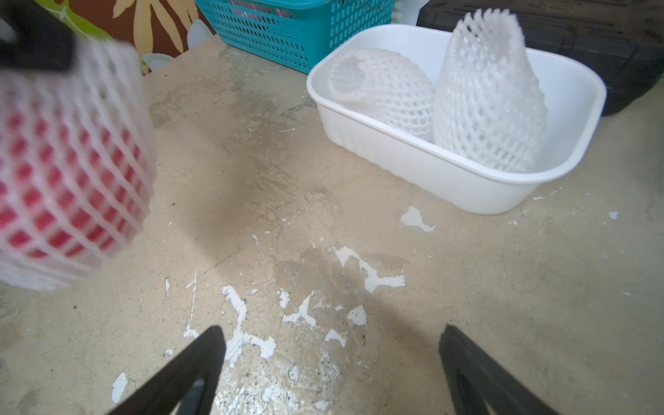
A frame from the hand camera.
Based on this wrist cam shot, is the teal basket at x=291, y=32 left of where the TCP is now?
yes

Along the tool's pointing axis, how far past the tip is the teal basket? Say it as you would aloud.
thirty-two centimetres

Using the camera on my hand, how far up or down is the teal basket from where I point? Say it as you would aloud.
up by fourteen centimetres

